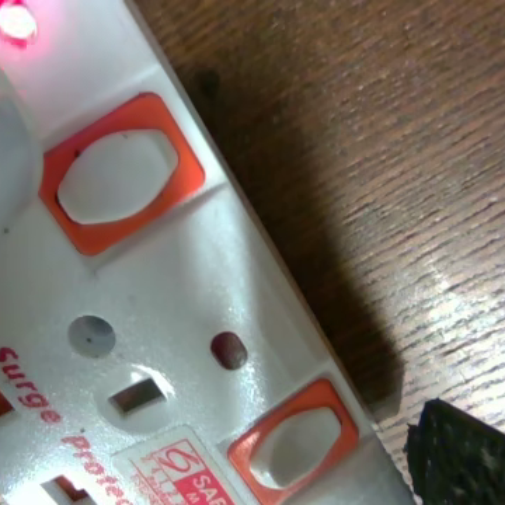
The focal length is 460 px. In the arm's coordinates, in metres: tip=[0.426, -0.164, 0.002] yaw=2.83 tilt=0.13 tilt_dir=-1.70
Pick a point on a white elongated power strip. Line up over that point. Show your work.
White elongated power strip: pixel (111, 359)
Where the gripper would land: (201, 418)
Gap right in the image ≈ -0.014 m
Gap up in the image ≈ 0.025 m
Image right, in the arm's axes = (cos(yaw), sin(yaw)) = (cos(2.83), sin(2.83)) = (-0.952, 0.307)
Image up, in the arm's axes = (-sin(yaw), cos(yaw)) = (-0.307, -0.952)
Move = gap right × image right + gap up × image up = -0.014 × (-0.952, 0.307) + 0.025 × (-0.307, -0.952) = (0.006, -0.028) m
New position = tip + move = (0.426, -0.164) + (0.006, -0.028) = (0.432, -0.192) m
Distance to move = √(0.006² + (-0.028)²) = 0.029 m
Lined up before the move (within 0.02 m)? 0.029 ≥ 0.02, so no
